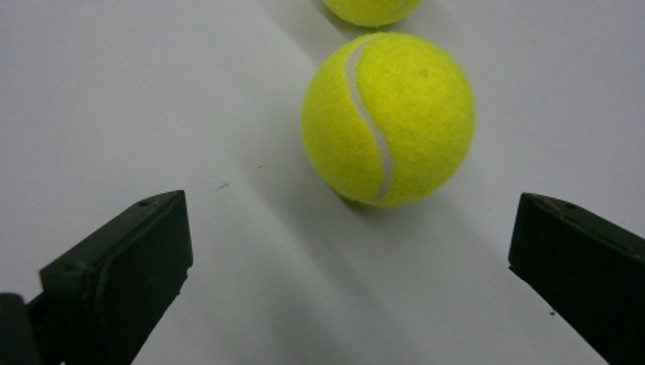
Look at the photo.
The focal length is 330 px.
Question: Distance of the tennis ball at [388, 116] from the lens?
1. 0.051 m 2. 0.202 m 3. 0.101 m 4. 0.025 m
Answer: 3. 0.101 m

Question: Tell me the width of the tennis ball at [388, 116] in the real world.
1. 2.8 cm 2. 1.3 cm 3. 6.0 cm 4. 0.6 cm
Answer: 3. 6.0 cm

